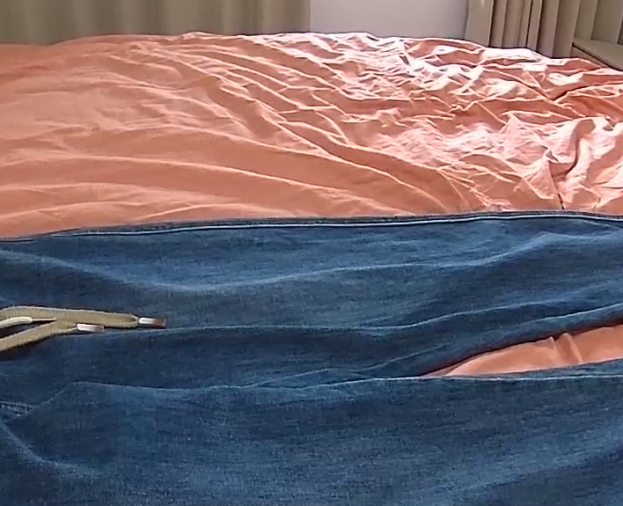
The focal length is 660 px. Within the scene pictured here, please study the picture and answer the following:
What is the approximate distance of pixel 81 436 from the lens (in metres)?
0.38

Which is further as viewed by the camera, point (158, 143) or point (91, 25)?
point (91, 25)

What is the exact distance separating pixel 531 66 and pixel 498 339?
867mm

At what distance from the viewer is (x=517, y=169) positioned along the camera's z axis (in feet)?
2.73

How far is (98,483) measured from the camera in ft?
1.15

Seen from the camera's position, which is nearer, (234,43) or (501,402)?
(501,402)

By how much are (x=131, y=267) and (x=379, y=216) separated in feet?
0.85

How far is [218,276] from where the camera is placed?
22.75 inches

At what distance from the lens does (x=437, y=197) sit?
74.6 cm

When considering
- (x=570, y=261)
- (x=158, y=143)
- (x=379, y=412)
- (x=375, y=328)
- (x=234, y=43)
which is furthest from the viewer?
(x=234, y=43)

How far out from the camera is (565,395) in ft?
1.55

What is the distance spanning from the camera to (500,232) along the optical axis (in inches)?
26.86

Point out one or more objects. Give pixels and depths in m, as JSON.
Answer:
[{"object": "orange bed", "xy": [201, 131], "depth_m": 0.828}]

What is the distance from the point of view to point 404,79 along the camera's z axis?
1090 millimetres

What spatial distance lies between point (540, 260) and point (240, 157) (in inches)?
14.26

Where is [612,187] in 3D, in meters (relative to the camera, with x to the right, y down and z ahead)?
(0.398, -0.099, 0.815)

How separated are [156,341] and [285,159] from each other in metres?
0.35

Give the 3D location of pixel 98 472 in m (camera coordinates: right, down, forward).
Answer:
(-0.125, 0.127, 0.360)
